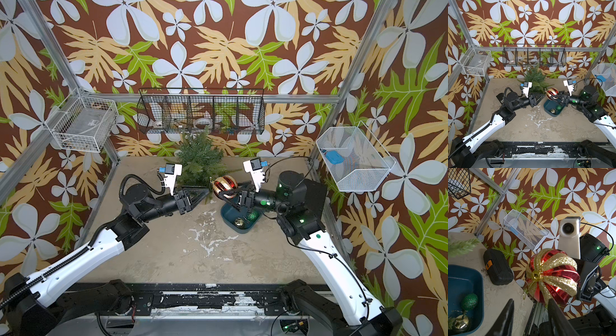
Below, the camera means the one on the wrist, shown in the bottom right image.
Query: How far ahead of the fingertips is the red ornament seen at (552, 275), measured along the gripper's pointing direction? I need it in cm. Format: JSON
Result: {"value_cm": 2.1}
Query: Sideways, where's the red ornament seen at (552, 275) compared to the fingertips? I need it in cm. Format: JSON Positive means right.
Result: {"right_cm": 2.4}
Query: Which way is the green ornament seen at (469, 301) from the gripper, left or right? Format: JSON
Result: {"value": "left"}
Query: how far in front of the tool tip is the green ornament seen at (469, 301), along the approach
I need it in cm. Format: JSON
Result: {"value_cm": 17.7}
